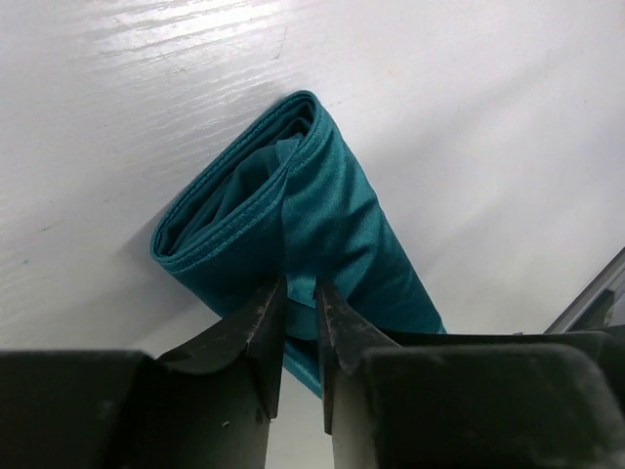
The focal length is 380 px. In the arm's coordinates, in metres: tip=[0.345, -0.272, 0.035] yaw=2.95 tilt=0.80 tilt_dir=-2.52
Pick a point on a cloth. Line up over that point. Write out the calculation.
Cloth: pixel (285, 204)
Going straight down, the gripper lands at: (285, 272)
Gap right in the image ≈ 0.000 m
Gap up in the image ≈ 0.028 m
Image right, in the arm's axes = (cos(yaw), sin(yaw)) = (cos(2.95), sin(2.95)) = (-0.982, 0.190)
Image up, in the arm's axes = (-sin(yaw), cos(yaw)) = (-0.190, -0.982)
Move = gap right * image right + gap up * image up = 0.000 * (-0.982, 0.190) + 0.028 * (-0.190, -0.982) = (-0.005, -0.027) m
Goal = tip + move = (0.345, -0.272) + (-0.005, -0.027) = (0.340, -0.299) m
Distance to move = sqrt((-0.005)^2 + (-0.027)^2) = 0.027 m
Already lined up (within 0.02 m)? 0.027 >= 0.02, so no
